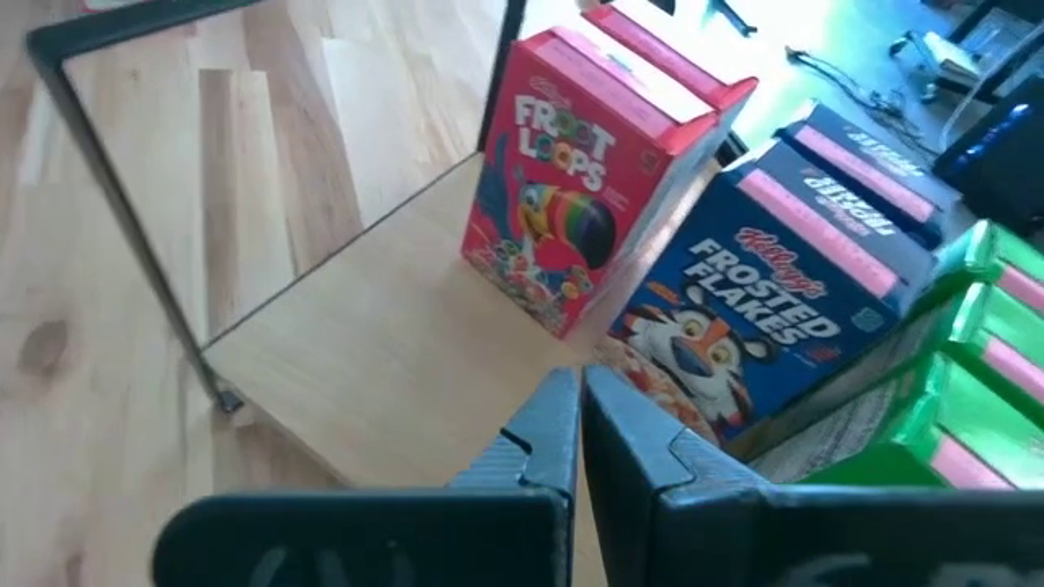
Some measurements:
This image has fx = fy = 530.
Along the camera's viewing axis, the green box at (930, 432) is 5.4in out.
Side to side, the width of the blue cereal box at (785, 279) is about 2.9in.
In the real world, the longest dimension of the blue cereal box at (785, 279) is about 4.2in.
